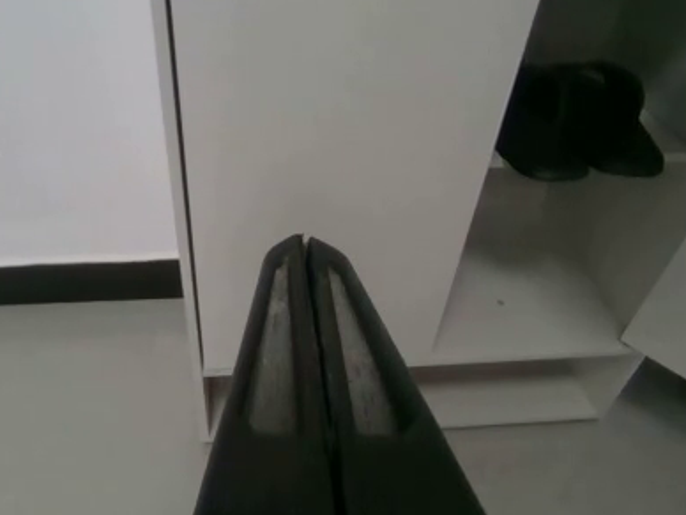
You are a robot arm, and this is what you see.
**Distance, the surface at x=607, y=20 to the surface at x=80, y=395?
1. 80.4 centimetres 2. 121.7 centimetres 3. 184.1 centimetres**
1. 80.4 centimetres

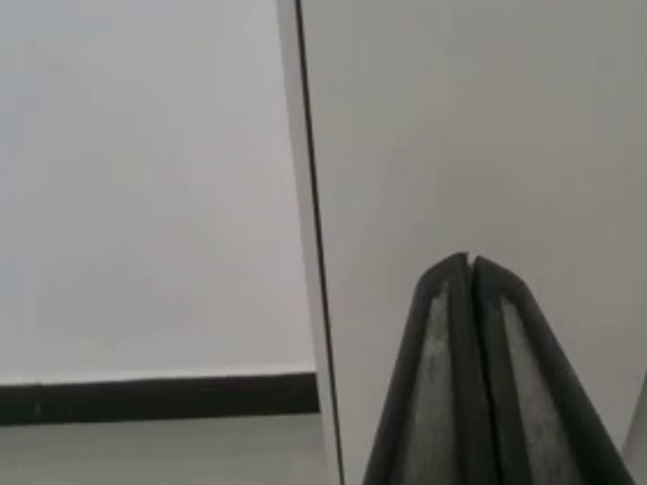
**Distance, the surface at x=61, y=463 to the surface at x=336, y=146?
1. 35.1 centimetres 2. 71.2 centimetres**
2. 71.2 centimetres

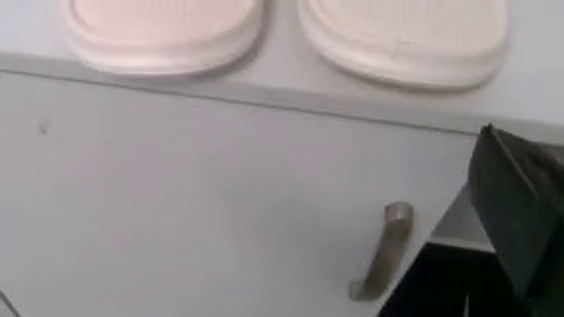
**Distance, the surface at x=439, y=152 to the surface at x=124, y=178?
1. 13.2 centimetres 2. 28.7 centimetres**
1. 13.2 centimetres

